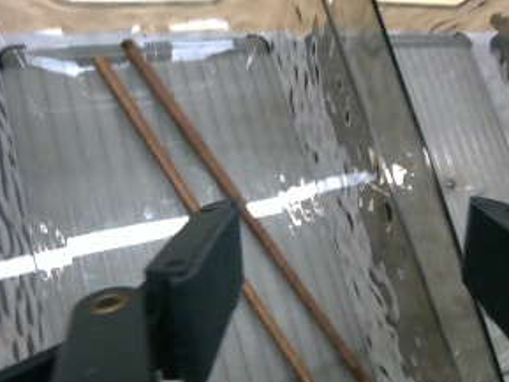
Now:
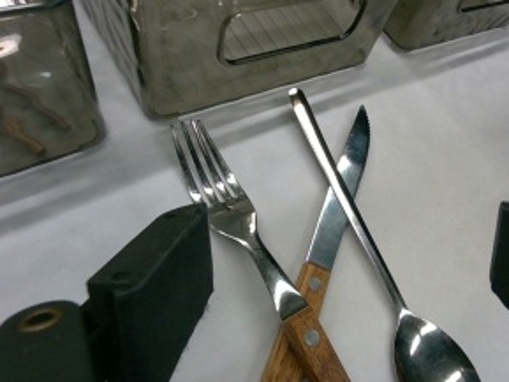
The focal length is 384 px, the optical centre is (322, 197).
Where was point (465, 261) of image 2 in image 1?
out of view
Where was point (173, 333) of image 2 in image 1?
on the gripper
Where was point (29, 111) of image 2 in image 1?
out of view
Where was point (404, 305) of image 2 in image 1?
out of view
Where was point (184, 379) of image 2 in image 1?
out of view
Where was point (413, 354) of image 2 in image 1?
out of view
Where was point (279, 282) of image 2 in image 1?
out of view
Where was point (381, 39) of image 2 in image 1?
out of view
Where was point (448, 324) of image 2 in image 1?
out of view
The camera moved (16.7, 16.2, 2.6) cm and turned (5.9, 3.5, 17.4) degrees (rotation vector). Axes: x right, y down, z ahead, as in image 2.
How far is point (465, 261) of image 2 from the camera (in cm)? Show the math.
Same point in image 1: out of view, so can't triangulate
Depth ≈ 21.1 cm
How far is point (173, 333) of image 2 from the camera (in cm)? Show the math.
Same point in image 1: it moves with the camera, so can't triangulate
Depth ≈ 7.7 cm
